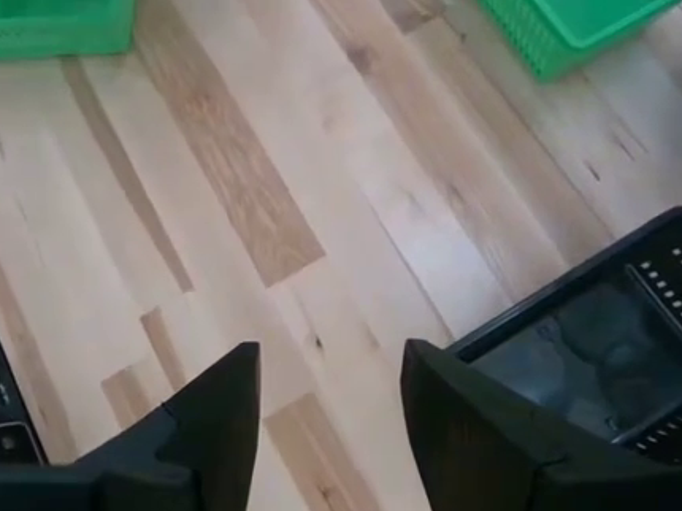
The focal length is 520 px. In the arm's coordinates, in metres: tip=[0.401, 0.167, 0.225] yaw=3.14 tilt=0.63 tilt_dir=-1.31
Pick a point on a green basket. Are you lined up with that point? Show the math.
Green basket: at (0, 21)
Spot straight below the gripper: (364, 390)
Gap right in the image: about -0.253 m
Gap up in the image: about 0.266 m
Image right, in the arm's axes = (cos(yaw), sin(yaw)) = (cos(3.14), sin(3.14)) = (-1.000, 0.002)
Image up, in the arm's axes = (-sin(yaw), cos(yaw)) = (-0.002, -1.000)
Move = gap right * image right + gap up * image up = -0.253 * (-1.000, 0.002) + 0.266 * (-0.002, -1.000) = (0.252, -0.267) m
New position = tip + move = (0.401, 0.167) + (0.252, -0.267) = (0.653, -0.100) m
Length of the move = sqrt(0.252^2 + (-0.267)^2) = 0.367 m
Lined up (within 0.02 m)? 0.367 >= 0.02, so no
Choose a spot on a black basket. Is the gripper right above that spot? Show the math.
Black basket: at (655, 315)
Spot straight below the gripper: (364, 390)
Gap right in the image: about 0.180 m
Gap up in the image: about 0.043 m
Image right, in the arm's axes = (cos(yaw), sin(yaw)) = (cos(3.14), sin(3.14)) = (-1.000, 0.002)
Image up, in the arm's axes = (-sin(yaw), cos(yaw)) = (-0.002, -1.000)
Move = gap right * image right + gap up * image up = 0.180 * (-1.000, 0.002) + 0.043 * (-0.002, -1.000) = (-0.180, -0.043) m
New position = tip + move = (0.401, 0.167) + (-0.180, -0.043) = (0.221, 0.124) m
Length of the move = sqrt((-0.180)^2 + (-0.043)^2) = 0.185 m
Lined up (within 0.02 m)? 0.185 >= 0.02, so no
